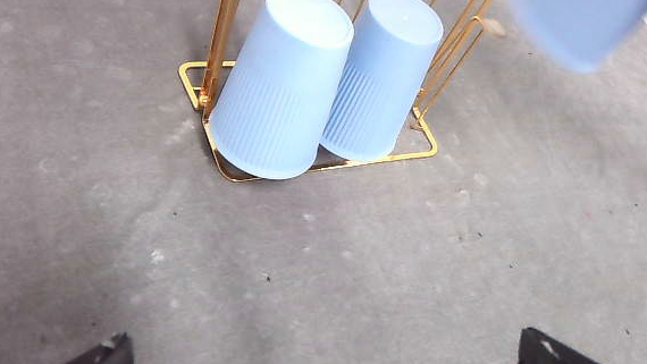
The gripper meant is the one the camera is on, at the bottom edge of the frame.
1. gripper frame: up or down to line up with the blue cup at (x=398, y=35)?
Up
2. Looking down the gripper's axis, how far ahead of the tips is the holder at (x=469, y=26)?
33.7 cm
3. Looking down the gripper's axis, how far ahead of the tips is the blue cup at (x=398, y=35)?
25.1 cm
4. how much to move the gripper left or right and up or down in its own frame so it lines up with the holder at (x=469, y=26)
Right by 11.2 cm; up by 7.4 cm
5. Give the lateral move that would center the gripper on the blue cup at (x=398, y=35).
Right by 4.5 cm
